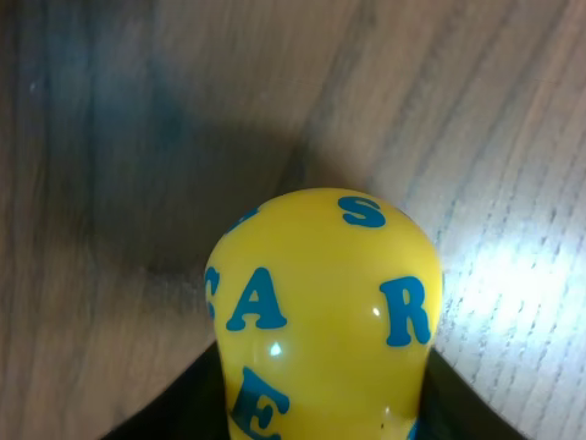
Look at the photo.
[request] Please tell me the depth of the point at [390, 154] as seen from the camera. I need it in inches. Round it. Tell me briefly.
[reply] 5 inches from the camera.
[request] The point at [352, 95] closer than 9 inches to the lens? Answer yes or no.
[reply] yes
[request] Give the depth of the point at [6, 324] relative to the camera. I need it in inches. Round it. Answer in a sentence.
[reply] It's 6 inches away.
